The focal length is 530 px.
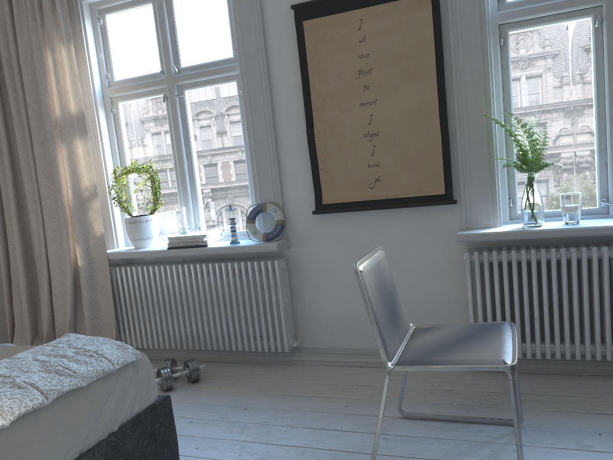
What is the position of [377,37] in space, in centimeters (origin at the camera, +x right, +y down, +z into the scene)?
(36, -104, 272)

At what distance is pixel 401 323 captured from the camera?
2101mm

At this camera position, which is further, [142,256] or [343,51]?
[142,256]

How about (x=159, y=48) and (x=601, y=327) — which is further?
(x=159, y=48)

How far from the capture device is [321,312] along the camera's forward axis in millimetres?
3120

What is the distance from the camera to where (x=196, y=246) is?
315 cm

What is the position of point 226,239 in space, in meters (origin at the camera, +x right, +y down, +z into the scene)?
(-0.50, 0.00, 3.35)

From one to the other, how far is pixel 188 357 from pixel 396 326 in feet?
6.09

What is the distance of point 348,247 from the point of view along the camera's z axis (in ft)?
9.84

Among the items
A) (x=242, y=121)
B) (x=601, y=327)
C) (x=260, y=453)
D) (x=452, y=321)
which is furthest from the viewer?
(x=242, y=121)

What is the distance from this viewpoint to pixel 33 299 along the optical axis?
140 inches

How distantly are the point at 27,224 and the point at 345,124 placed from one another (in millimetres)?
2240

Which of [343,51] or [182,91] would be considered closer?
[343,51]

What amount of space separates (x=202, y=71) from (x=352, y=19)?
3.28ft

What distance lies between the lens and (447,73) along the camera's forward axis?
8.76 ft

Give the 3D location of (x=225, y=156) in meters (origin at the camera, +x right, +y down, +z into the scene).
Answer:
(-0.50, -0.52, 3.32)

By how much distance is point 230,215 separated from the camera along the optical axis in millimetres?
3153

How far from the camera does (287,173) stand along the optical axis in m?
3.06

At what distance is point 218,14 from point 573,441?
2872mm

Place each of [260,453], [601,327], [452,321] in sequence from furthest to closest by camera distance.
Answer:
[452,321]
[601,327]
[260,453]

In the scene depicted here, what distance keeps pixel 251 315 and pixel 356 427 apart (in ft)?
3.49

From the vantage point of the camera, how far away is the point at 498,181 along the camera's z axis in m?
2.67

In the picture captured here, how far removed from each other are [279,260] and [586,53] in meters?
1.87
